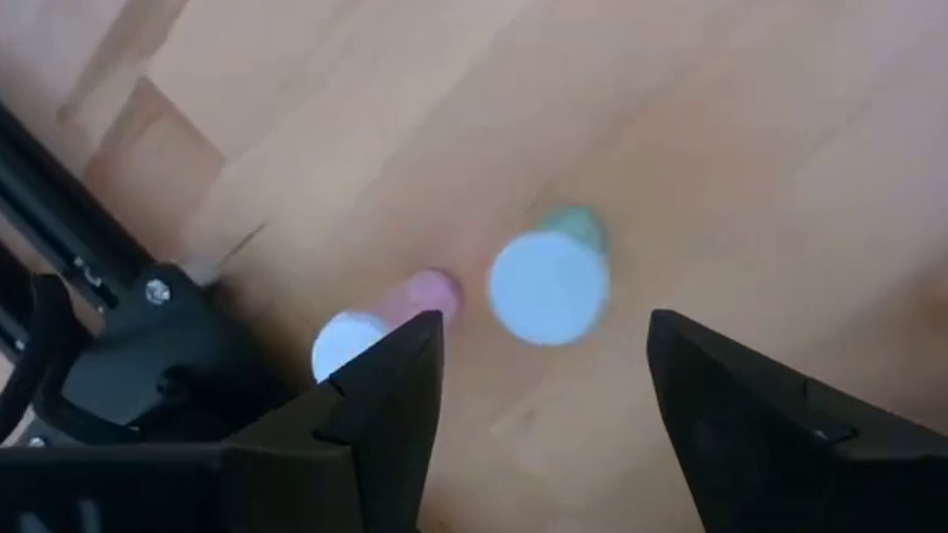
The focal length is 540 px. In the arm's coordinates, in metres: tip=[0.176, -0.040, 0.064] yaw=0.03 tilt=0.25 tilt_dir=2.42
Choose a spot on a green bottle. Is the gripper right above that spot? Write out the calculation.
Green bottle: pixel (550, 279)
Where the gripper would land: (550, 312)
Offset right in the picture ~ 0.000 m
Offset up in the picture ~ 0.008 m
Picture right, in the arm's axes = (cos(yaw), sin(yaw)) = (cos(0.03), sin(0.03)) = (1.000, 0.030)
Picture up, in the arm's axes = (-sin(yaw), cos(yaw)) = (-0.030, 1.000)
Move = offset right * picture right + offset up * picture up = 0.000 * (1.000, 0.030) + 0.008 * (-0.030, 1.000) = (0.000, 0.008) m
New position = tip + move = (0.176, -0.040) + (0.000, 0.008) = (0.176, -0.032) m
Distance to move = sqrt(0.000**2 + 0.008**2) = 0.008 m
Lined up (within 0.02 m)? 0.008 < 0.02, so yes
